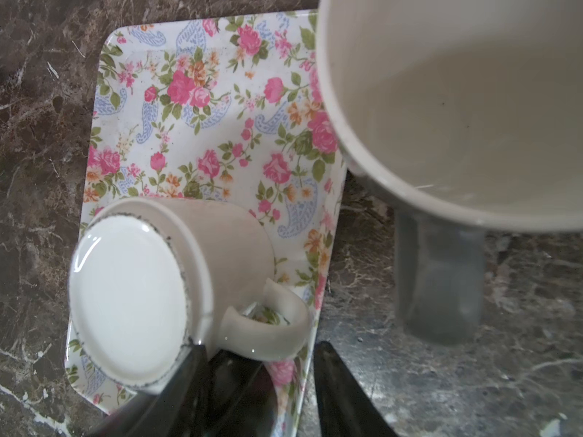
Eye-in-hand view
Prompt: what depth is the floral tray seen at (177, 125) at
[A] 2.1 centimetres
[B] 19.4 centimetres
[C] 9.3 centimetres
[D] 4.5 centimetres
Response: [B] 19.4 centimetres

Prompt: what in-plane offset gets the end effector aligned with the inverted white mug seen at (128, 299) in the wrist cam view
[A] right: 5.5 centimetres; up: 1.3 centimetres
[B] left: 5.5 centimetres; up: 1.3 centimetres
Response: [B] left: 5.5 centimetres; up: 1.3 centimetres

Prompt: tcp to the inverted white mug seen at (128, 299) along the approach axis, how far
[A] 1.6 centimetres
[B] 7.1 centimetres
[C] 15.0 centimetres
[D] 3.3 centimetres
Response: [A] 1.6 centimetres

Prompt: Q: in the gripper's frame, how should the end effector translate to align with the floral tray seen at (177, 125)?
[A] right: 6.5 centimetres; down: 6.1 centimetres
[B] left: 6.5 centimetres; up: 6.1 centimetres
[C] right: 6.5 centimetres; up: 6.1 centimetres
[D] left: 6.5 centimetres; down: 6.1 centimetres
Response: [B] left: 6.5 centimetres; up: 6.1 centimetres

